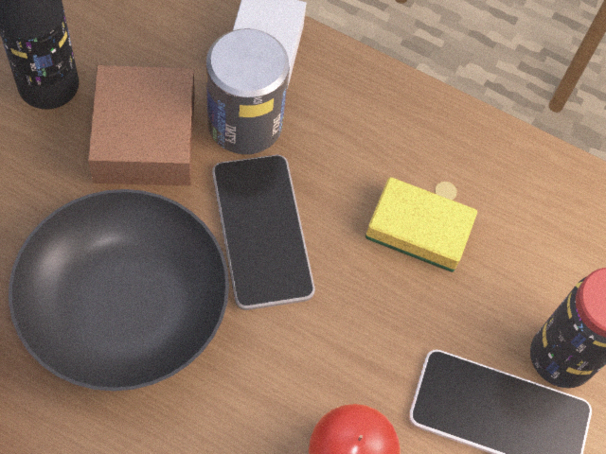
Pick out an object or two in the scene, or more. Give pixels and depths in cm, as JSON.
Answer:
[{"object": "can", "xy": [246, 90], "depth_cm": 90.7}]

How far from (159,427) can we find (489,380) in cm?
29.1

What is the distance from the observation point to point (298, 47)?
106.4 centimetres

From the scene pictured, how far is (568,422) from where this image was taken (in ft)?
2.962

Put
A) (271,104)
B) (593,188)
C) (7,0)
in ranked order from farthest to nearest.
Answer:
(593,188)
(271,104)
(7,0)

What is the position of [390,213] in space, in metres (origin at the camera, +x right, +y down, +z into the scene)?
(0.081, -0.013, 0.956)

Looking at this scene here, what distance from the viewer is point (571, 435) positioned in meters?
0.898

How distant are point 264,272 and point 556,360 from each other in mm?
268

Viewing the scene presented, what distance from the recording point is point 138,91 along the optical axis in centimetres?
97.3

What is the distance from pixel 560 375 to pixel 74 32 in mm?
582

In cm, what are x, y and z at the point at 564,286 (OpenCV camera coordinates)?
(24.5, 5.5, 96.9)

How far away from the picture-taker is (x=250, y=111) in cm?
92.9

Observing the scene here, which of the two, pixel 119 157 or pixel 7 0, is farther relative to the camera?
pixel 119 157

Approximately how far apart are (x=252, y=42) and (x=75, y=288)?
0.272m

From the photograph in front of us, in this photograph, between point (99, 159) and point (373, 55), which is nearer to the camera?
point (99, 159)

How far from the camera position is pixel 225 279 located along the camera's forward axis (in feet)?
2.962

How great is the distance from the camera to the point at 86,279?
0.932 metres

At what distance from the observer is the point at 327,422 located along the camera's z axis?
0.837 m
